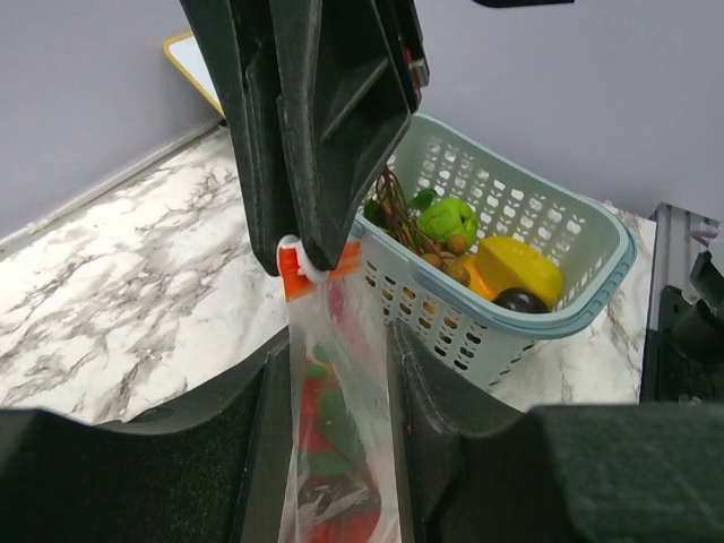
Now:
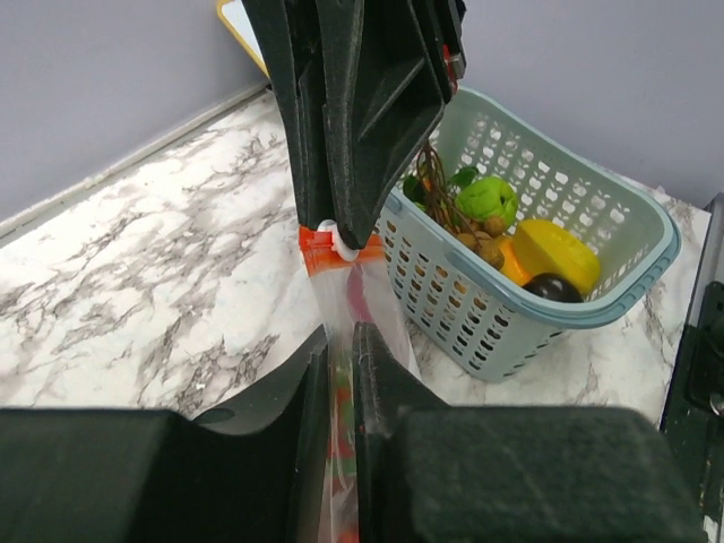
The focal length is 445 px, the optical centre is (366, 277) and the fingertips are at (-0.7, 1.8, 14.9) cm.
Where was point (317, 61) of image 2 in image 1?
[267, 52]
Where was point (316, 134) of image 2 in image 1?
[269, 134]
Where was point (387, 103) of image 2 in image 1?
[351, 103]
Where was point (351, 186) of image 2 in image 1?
[316, 191]
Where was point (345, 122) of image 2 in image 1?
[306, 115]
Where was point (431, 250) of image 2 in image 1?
[397, 272]
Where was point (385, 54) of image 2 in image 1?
[344, 54]
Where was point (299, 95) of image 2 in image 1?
[246, 89]
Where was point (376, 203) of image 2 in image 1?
[345, 215]
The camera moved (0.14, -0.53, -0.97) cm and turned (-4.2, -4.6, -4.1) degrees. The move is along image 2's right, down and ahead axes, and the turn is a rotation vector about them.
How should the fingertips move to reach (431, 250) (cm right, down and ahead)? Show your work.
Same point in image 1: (397, 272)
Lens distortion: small
Without the rotation = (397, 272) rotated by (4.2, 4.6, 4.1) degrees = (435, 243)
Parallax in y = 243 - 250 = -7 px, too small to triangulate
Estimated depth ≈ 36.8 cm
Right of the camera = (x - centre x) · depth / focal length = (431 - 366) · 36.8 / 445 = 5.4 cm
Down from the camera = (y - centre y) · depth / focal length = (250 - 277) · 36.8 / 445 = -2.2 cm
From the fingertips = (right, down, depth) - fingertips = (5.4, -2.2, 36.8) - (-0.7, 1.8, 14.9) = (6.1, -4.0, 21.9) cm
Between the fingers? no
